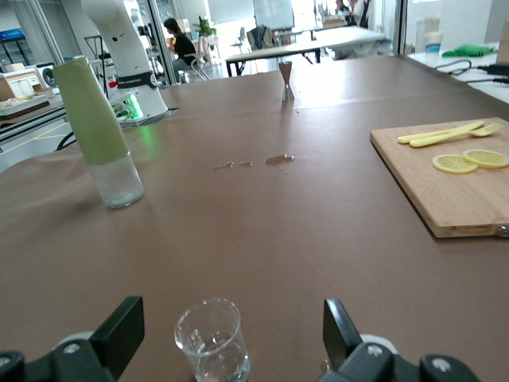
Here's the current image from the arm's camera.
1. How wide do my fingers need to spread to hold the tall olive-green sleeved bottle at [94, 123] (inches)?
2.6 in
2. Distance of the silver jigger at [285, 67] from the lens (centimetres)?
91.4 cm
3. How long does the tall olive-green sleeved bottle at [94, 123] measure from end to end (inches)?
9.2 in
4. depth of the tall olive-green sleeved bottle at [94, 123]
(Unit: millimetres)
464 mm
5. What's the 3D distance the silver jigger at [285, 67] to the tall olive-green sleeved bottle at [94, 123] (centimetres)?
62.0 cm
